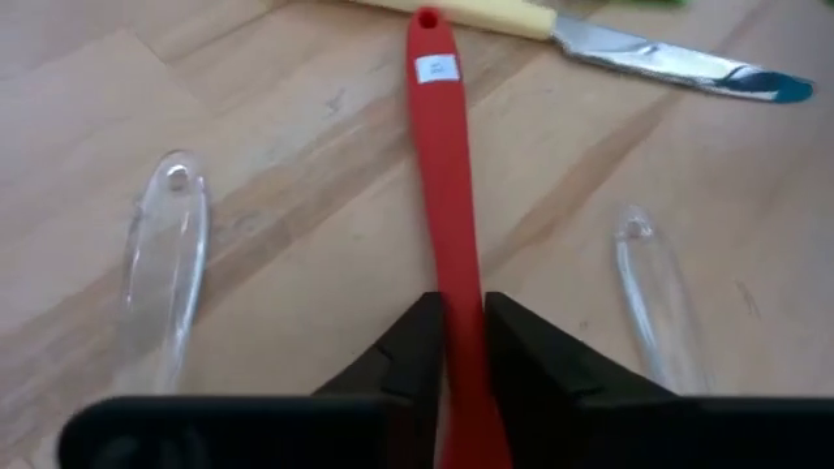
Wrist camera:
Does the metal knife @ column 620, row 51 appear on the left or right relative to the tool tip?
right
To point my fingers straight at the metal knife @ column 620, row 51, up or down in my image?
up
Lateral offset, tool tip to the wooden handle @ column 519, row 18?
right by 1 in
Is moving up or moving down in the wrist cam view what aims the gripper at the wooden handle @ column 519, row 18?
up
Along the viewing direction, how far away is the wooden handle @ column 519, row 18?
6 in
